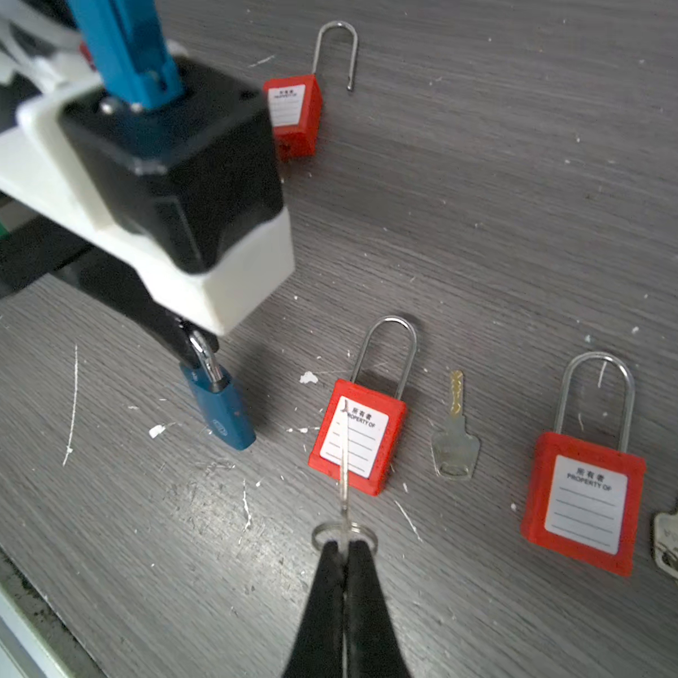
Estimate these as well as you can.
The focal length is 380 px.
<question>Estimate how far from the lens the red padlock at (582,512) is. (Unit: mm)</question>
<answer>159 mm</answer>
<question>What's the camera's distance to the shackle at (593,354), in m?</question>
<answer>0.181 m</answer>
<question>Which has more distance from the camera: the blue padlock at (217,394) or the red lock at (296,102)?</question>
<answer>the red lock</answer>
